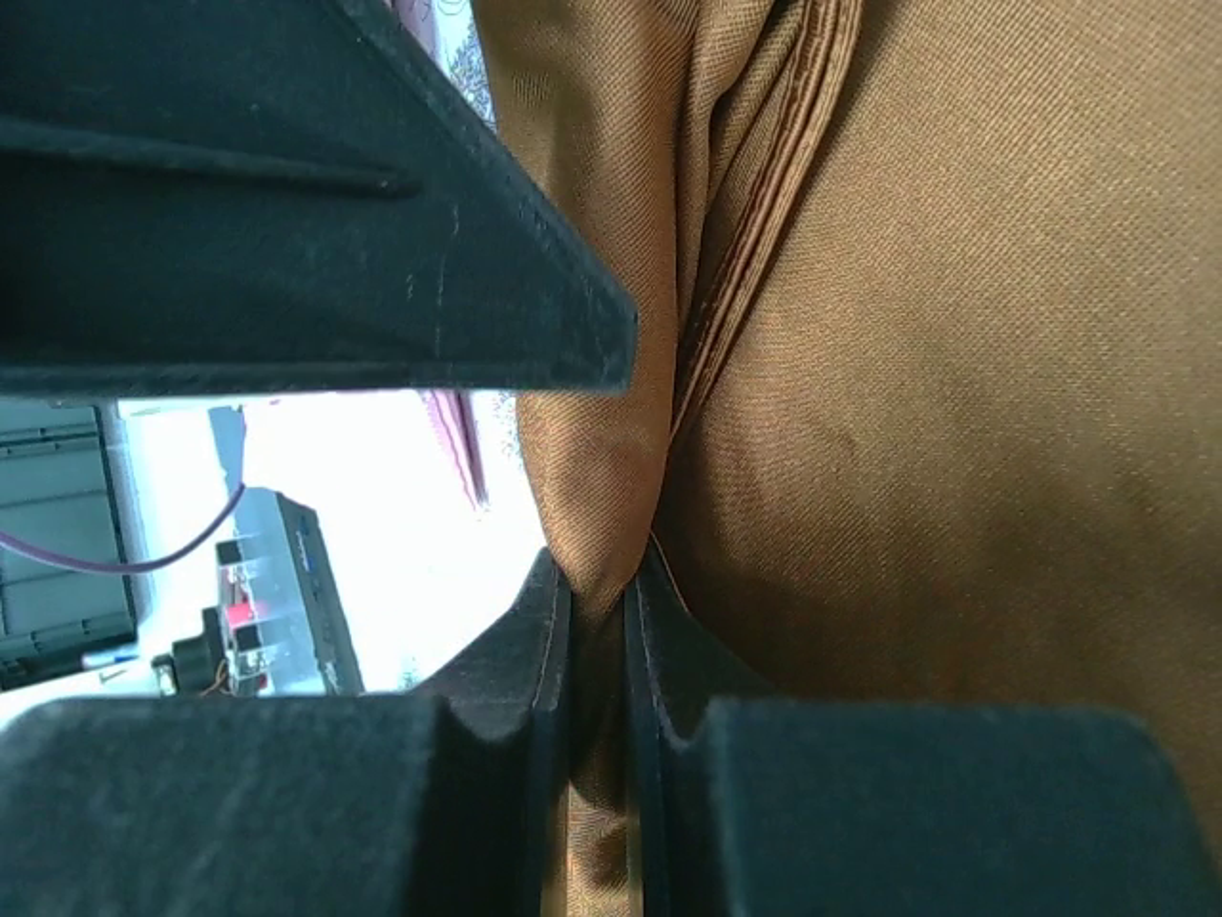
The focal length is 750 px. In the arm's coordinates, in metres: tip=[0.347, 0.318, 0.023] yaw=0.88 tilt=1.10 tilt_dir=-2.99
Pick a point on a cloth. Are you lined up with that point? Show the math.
Cloth: at (909, 234)
Going straight down, the gripper lands at: (611, 562)
Error right in the image ≈ 0.061 m
Error up in the image ≈ 0.060 m
Image right, in the arm's axes = (cos(yaw), sin(yaw)) = (cos(0.88), sin(0.88)) = (0.637, 0.771)
Image up, in the arm's axes = (-sin(yaw), cos(yaw)) = (-0.771, 0.637)
Move = error right · image right + error up · image up = 0.061 · (0.637, 0.771) + 0.060 · (-0.771, 0.637) = (-0.007, 0.085) m
Target = tip + move = (0.347, 0.318) + (-0.007, 0.085) = (0.340, 0.403) m
Distance to move = √((-0.007)² + 0.085²) = 0.085 m
Lined up (within 0.02 m)? 0.085 ≥ 0.02, so no
